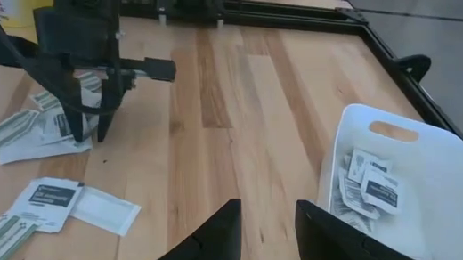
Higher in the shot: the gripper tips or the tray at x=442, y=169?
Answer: The tray at x=442, y=169.
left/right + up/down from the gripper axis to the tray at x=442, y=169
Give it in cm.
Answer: 21.5 cm right / 7.0 cm down.
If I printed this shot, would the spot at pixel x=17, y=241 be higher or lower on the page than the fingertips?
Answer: Lower.
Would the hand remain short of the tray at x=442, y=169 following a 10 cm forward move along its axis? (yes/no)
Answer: Yes.
